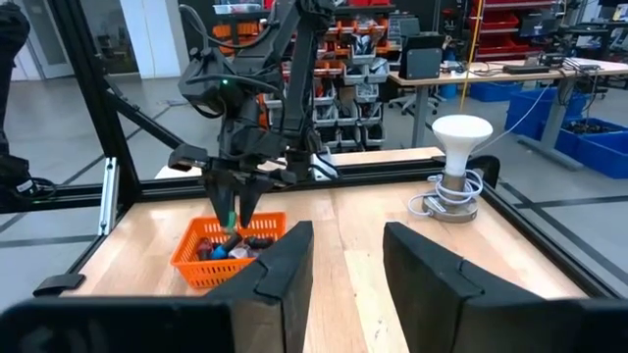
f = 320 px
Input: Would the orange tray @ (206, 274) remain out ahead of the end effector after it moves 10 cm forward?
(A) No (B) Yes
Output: (B) Yes
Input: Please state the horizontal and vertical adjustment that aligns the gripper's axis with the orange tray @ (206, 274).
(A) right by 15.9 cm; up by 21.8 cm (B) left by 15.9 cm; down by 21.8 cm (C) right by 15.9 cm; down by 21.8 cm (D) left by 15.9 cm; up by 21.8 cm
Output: (B) left by 15.9 cm; down by 21.8 cm
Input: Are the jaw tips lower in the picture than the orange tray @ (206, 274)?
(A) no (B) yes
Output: (A) no
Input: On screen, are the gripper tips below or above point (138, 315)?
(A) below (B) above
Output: (B) above
